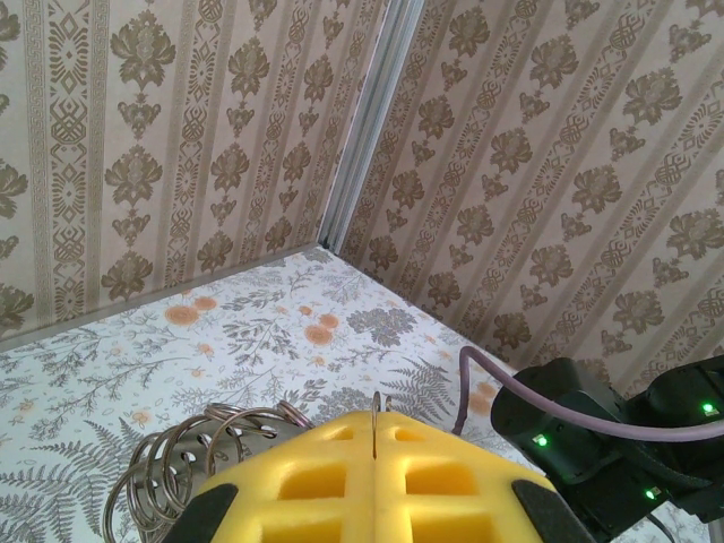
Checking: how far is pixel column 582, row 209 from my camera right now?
26.2 inches.

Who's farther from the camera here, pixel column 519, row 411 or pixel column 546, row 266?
Pixel column 546, row 266.

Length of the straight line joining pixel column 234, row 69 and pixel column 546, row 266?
21.4 inches.

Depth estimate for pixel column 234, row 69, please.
21.1 inches.

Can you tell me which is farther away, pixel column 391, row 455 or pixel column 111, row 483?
Pixel column 111, row 483.

